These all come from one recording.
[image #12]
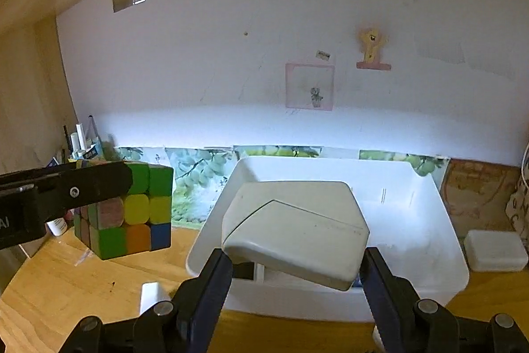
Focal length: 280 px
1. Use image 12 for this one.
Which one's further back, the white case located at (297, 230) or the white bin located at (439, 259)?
white bin
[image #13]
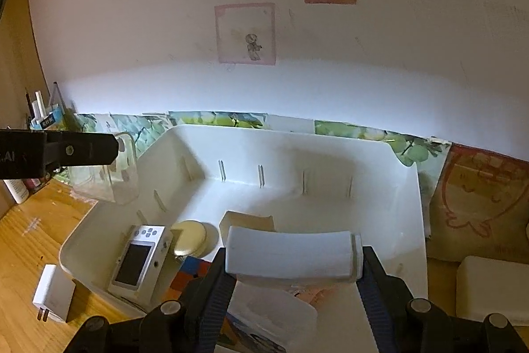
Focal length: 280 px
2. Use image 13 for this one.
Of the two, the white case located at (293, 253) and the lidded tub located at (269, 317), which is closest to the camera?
white case
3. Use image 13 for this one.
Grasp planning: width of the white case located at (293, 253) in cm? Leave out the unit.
2.2
